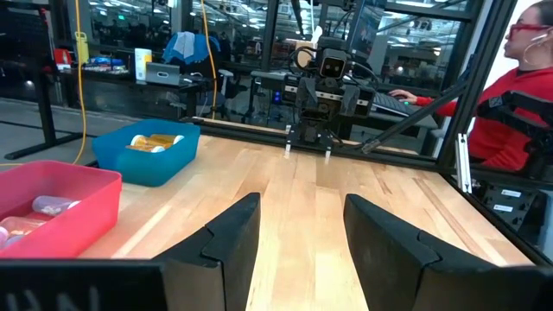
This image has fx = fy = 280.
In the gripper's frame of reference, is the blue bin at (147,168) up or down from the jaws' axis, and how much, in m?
down: 0.121m
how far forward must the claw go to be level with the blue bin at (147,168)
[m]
0.343m
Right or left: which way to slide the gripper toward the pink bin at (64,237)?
left
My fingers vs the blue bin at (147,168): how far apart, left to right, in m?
left: 0.235m
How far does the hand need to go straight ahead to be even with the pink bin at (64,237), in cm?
14.3cm
